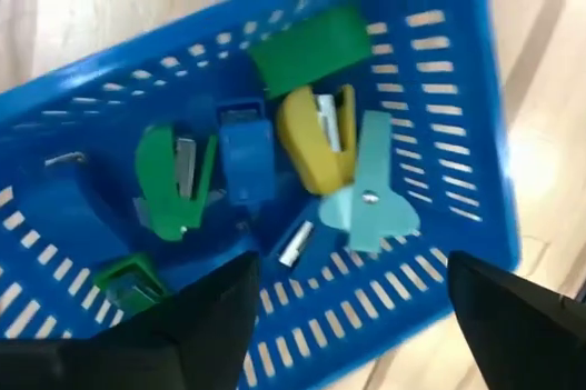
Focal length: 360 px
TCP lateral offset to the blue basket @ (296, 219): 2.1 centimetres to the left
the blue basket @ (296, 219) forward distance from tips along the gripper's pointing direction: 3.9 centimetres
